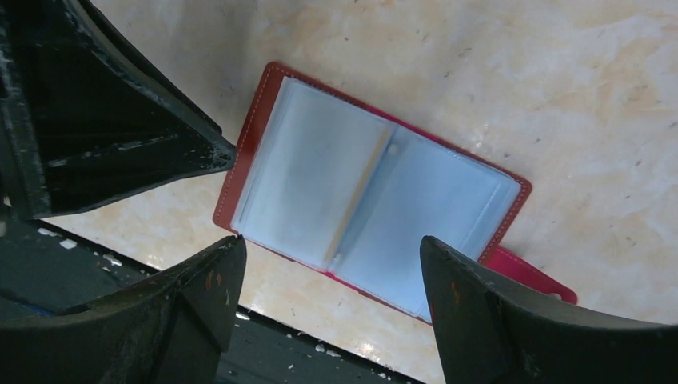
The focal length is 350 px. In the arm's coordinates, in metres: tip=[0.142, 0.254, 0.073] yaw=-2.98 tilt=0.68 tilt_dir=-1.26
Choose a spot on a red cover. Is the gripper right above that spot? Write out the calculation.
Red cover: at (497, 259)
Spot straight below the gripper: (343, 209)
Error right in the image ≈ 0.092 m
Error up in the image ≈ -0.027 m
Image right, in the arm's axes = (cos(yaw), sin(yaw)) = (cos(-2.98), sin(-2.98)) = (-0.987, -0.161)
Image up, in the arm's axes = (-sin(yaw), cos(yaw)) = (0.161, -0.987)
Move = error right × image right + error up × image up = 0.092 × (-0.987, -0.161) + (-0.027) × (0.161, -0.987) = (-0.095, 0.012) m
Goal = tip + move = (0.142, 0.254) + (-0.095, 0.012) = (0.047, 0.266) m
Length of the move = √((-0.095)² + 0.012²) = 0.096 m
Lined up (within 0.02 m)? 0.096 ≥ 0.02, so no
